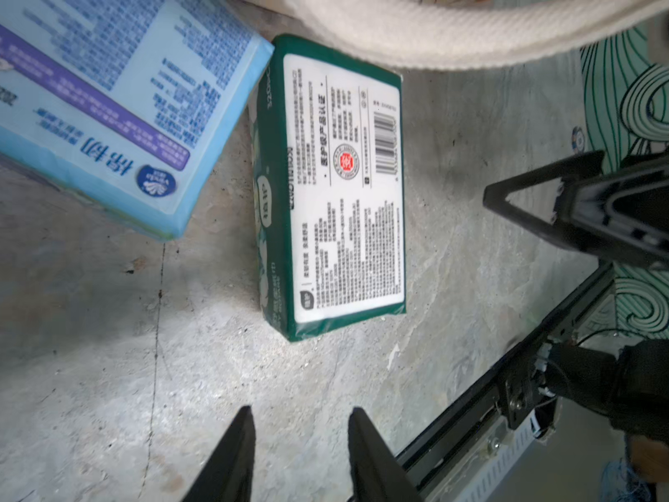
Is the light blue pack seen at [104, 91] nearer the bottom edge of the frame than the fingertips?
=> no
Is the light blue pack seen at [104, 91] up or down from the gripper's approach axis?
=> up
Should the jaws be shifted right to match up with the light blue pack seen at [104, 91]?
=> no
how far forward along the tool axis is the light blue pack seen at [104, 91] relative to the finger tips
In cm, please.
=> 5.3
